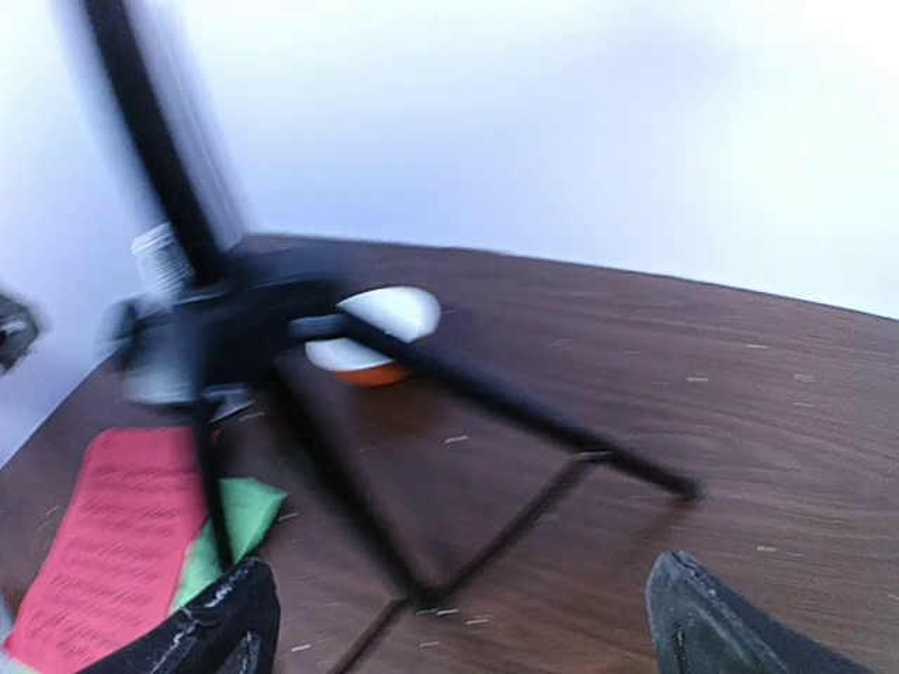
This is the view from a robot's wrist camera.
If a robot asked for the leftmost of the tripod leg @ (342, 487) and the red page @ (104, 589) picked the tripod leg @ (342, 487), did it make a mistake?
Yes
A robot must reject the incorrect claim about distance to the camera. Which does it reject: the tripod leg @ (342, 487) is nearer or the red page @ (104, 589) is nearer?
The red page is nearer
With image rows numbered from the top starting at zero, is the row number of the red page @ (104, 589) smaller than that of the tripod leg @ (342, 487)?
No
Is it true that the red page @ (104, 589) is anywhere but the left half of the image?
No
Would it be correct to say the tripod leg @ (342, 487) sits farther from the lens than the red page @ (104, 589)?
No
